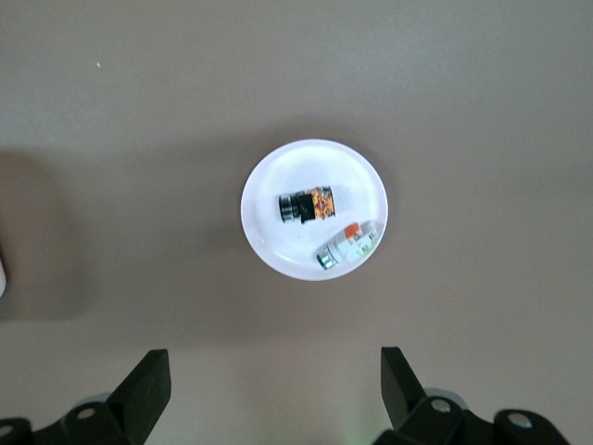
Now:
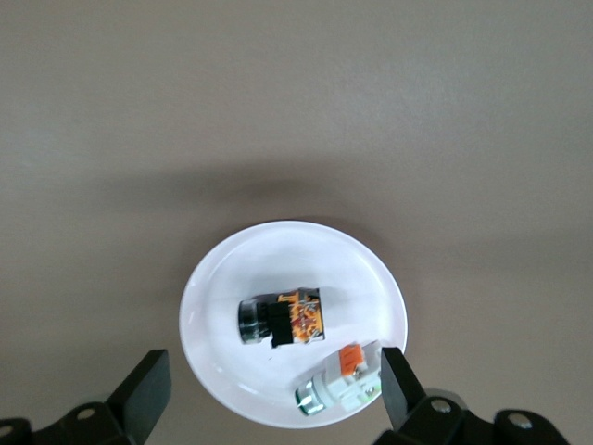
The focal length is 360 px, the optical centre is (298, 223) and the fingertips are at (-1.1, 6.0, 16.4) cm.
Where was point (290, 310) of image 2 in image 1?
[312, 197]
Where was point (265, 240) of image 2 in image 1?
[294, 155]
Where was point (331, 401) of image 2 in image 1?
[340, 257]
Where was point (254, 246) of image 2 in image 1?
[287, 159]
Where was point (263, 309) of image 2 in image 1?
[295, 199]
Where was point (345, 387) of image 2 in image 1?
[348, 245]
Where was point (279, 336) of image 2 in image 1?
[306, 216]
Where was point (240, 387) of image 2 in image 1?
[280, 256]
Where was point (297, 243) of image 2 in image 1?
[316, 156]
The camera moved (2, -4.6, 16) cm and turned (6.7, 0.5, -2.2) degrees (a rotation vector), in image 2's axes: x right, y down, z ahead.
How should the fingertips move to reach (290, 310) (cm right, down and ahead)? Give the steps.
Same point in image 1: (312, 197)
Lens distortion: small
Corrected for the turn = (312, 197) rotated by (-6.7, -0.5, 2.2) degrees = (309, 240)
Parallax in y = 240 - 310 = -70 px
Pixels from centre = 240 - 223 = 17 px
Depth = (focal length * move down - pixels from centre * move ahead) / parallax = (360 * (-4.6) - 17 * 16) / (-70) = (-1656 - 272) / (-70) = -1928 / (-70) = 27.5 cm
Right of the camera = (x - centre x) * depth / focal length = (290 - 298) * 27.5 / 360 = -0.6 cm
Down from the camera = (y - centre y) * depth / focal length = (310 - 223) * 27.5 / 360 = 6.6 cm
From the fingertips = (right, down, depth) - fingertips = (-0.6, 6.6, 27.5) - (-1.1, 6.0, 16.4) = (0.5, 0.6, 11.1) cm
Between the fingers? no
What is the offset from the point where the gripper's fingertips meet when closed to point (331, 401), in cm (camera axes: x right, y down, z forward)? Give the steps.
Same point in image 1: (340, 257)
Lens distortion: small
Corrected for the turn = (340, 257) rotated by (-6.7, -0.5, 2.2) degrees = (335, 302)
Parallax in y = 302 - 401 = -99 px
Pixels from centre = 302 - 223 = 79 px
Depth = (focal length * move down - pixels from centre * move ahead) / parallax = (360 * (-4.6) - 79 * 16) / (-99) = (-1656 - 1264) / (-99) = -2920 / (-99) = 29.5 cm
Right of the camera = (x - centre x) * depth / focal length = (331 - 298) * 29.5 / 360 = 2.7 cm
Down from the camera = (y - centre y) * depth / focal length = (401 - 223) * 29.5 / 360 = 14.6 cm
From the fingertips = (right, down, depth) - fingertips = (2.7, 14.6, 29.5) - (-1.1, 6.0, 16.4) = (3.8, 8.6, 13.1) cm
Between the fingers? no
